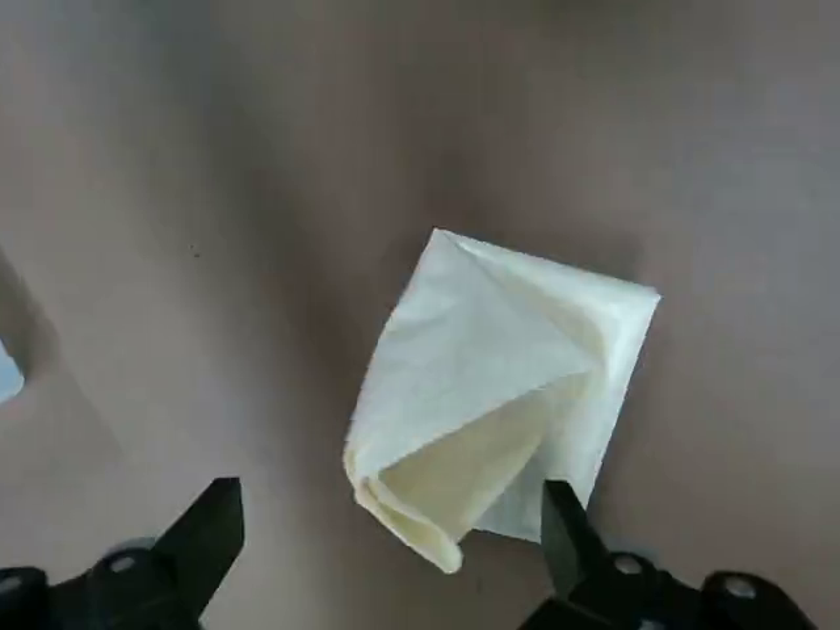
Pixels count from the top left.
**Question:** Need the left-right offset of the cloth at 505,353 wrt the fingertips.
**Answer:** 67 mm to the right

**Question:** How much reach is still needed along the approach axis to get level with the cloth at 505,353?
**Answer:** 231 mm

